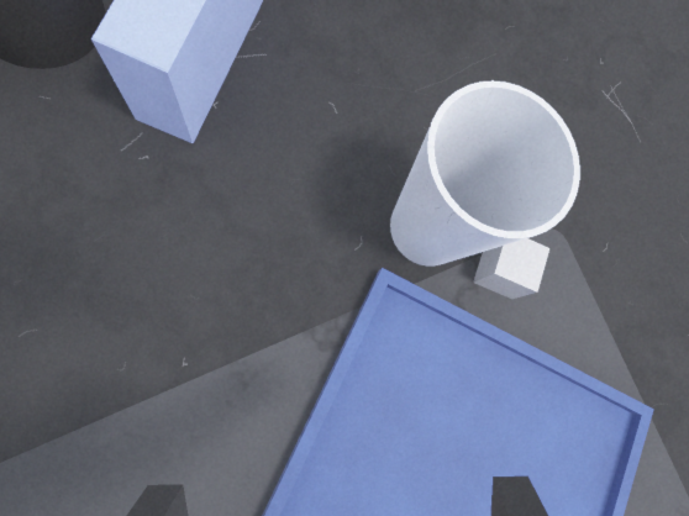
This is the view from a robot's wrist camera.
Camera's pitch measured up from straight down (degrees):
16°
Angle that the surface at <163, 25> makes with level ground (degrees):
0°
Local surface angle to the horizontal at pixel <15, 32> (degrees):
90°
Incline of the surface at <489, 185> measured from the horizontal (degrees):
84°
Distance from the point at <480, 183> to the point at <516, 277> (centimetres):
6 centimetres
